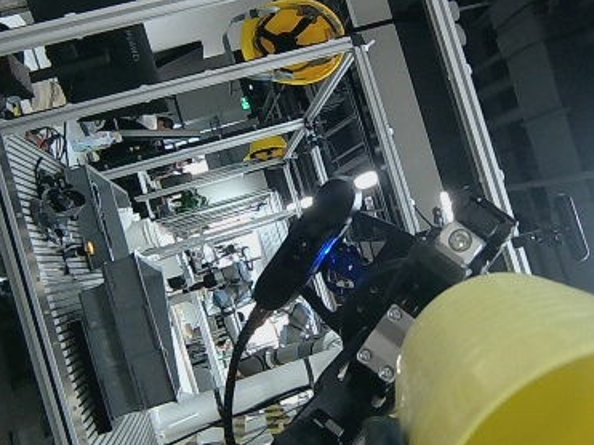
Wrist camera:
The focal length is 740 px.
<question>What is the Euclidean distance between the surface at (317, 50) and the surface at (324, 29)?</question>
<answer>0.14 metres</answer>
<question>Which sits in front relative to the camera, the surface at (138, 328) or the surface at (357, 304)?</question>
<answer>the surface at (357, 304)</answer>
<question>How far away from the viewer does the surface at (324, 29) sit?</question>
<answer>1.94 metres</answer>
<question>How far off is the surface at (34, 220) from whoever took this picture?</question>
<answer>1.92 metres</answer>
